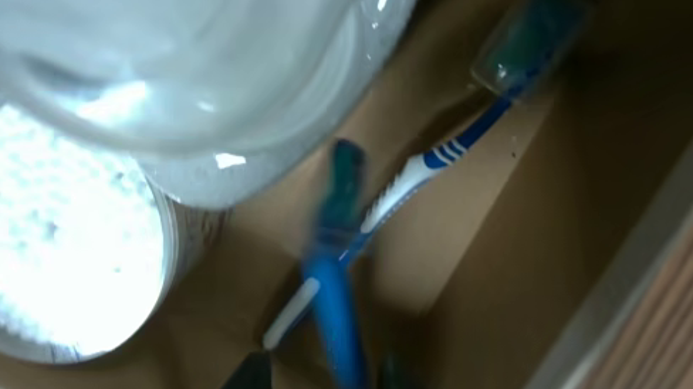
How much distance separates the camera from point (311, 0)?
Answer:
Approximately 8 cm
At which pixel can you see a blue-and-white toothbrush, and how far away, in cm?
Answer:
(455, 139), 19 cm
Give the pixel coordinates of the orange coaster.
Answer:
I can't find the orange coaster in this picture.
